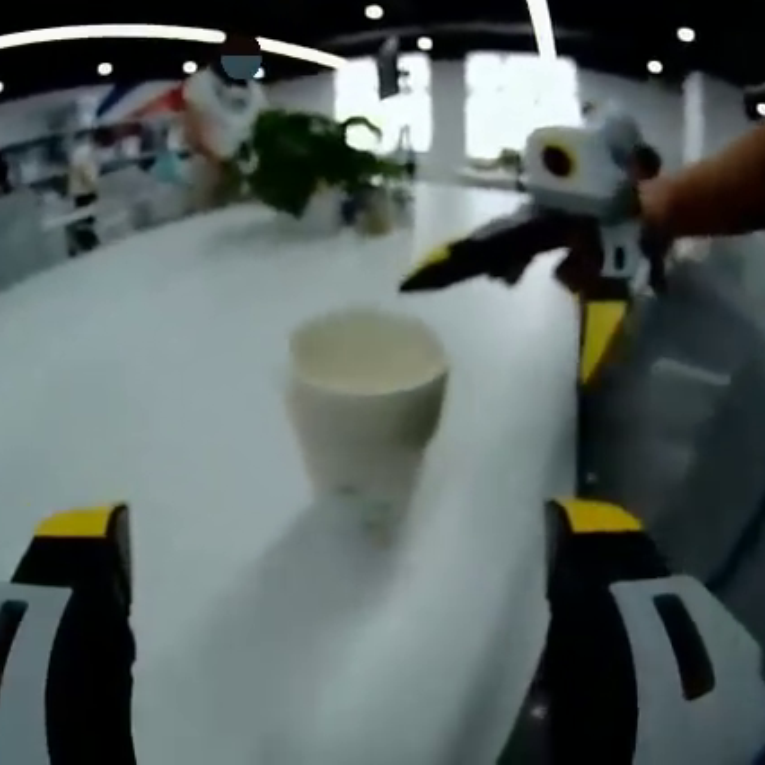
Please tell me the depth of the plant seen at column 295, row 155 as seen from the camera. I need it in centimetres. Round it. Approx. 70 centimetres
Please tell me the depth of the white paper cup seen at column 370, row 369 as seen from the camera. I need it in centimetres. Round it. Approx. 18 centimetres
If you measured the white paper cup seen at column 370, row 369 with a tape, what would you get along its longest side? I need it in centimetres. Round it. Approx. 10 centimetres
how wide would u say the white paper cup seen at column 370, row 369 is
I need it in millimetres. Approx. 63 millimetres
